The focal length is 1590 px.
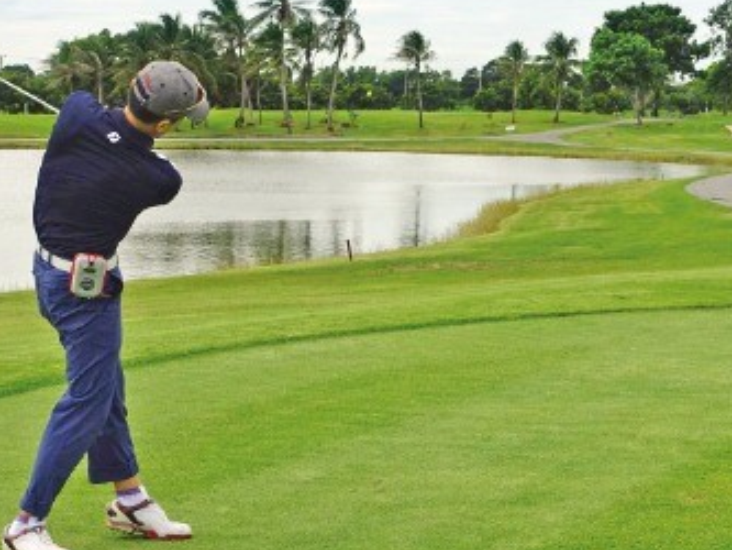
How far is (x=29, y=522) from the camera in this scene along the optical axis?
740 cm

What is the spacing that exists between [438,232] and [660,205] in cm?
854

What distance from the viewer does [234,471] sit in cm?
891

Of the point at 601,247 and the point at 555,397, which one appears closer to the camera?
the point at 555,397

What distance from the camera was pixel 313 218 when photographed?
56571 millimetres

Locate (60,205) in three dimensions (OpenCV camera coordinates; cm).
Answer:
(-145, -33, 764)

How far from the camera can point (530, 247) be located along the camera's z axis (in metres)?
42.4

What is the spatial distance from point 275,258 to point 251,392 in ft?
105

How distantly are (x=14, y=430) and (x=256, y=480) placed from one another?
2433 millimetres

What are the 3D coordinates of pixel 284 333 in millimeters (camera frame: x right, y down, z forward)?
(-771, 553, 15177)

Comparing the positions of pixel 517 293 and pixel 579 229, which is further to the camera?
pixel 579 229

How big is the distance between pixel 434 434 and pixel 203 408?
6.02ft

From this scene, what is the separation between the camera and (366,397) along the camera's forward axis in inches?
441

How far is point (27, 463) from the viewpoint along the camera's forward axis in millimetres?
9369

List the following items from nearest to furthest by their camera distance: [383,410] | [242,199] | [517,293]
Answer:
1. [383,410]
2. [517,293]
3. [242,199]

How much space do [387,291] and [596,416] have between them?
19515mm

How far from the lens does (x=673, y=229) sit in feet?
154

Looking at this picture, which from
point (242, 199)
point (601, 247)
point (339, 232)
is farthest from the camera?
point (242, 199)

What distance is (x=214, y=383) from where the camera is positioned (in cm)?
1193

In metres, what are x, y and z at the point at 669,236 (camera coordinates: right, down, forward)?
(8.69, -1.10, 45.19)

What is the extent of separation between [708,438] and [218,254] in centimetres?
3552

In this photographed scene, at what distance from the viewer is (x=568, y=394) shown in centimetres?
1140

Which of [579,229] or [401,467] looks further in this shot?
[579,229]
